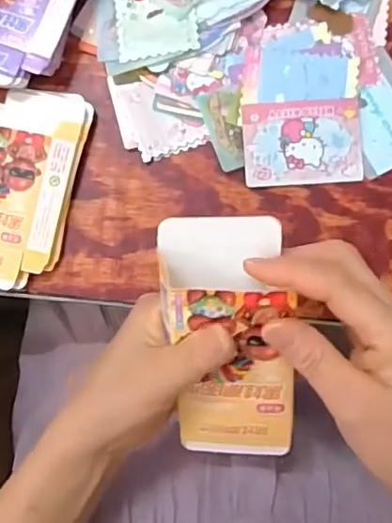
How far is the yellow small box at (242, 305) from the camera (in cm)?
29.8
